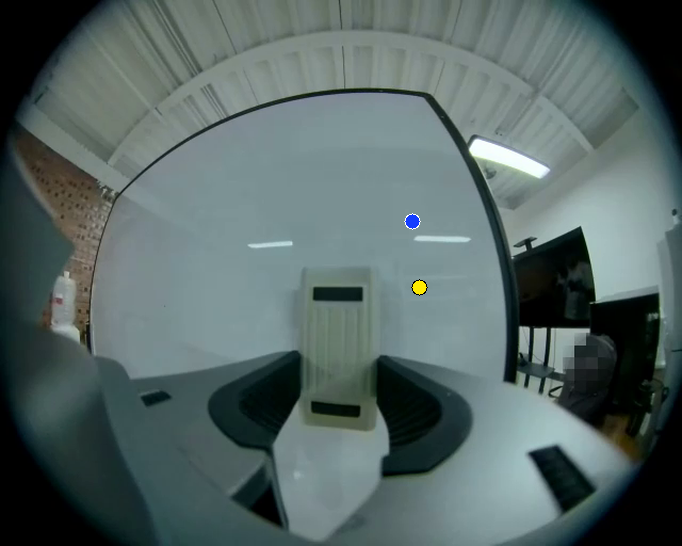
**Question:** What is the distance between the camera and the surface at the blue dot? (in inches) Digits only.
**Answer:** 5.9

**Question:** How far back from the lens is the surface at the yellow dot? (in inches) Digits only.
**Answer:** 5.4

